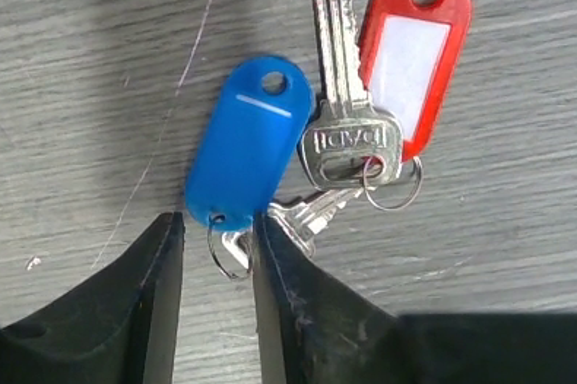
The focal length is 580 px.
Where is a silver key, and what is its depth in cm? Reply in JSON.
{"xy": [344, 114], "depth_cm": 13.8}
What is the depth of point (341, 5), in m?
0.128
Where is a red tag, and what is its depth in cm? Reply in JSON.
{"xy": [415, 56], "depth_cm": 13.0}
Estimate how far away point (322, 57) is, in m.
0.133
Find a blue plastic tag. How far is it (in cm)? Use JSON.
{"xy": [247, 143], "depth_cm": 13.8}
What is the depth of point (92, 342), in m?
0.068
